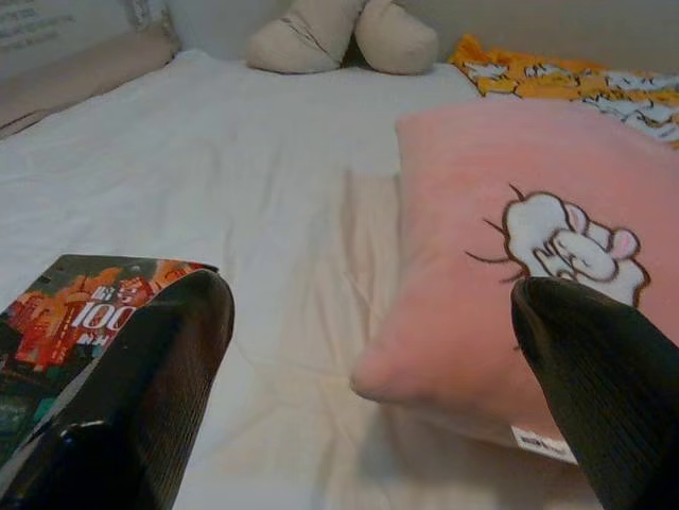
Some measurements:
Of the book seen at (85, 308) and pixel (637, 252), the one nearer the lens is pixel (637, 252).
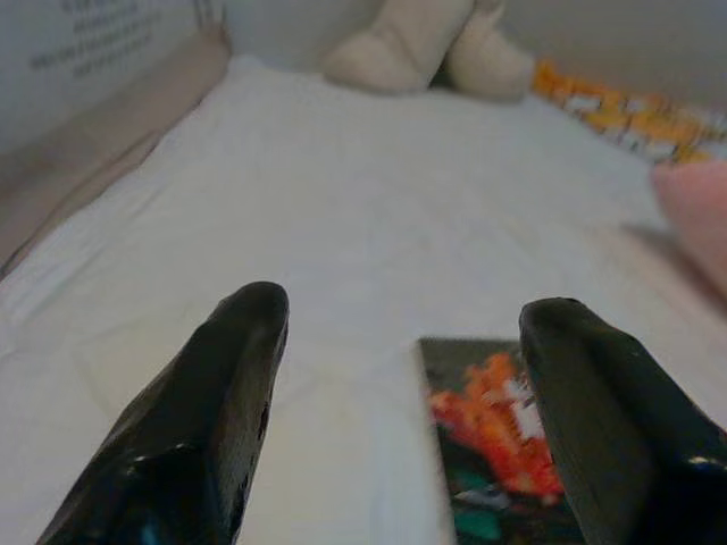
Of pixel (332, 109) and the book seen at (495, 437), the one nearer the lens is the book seen at (495, 437).
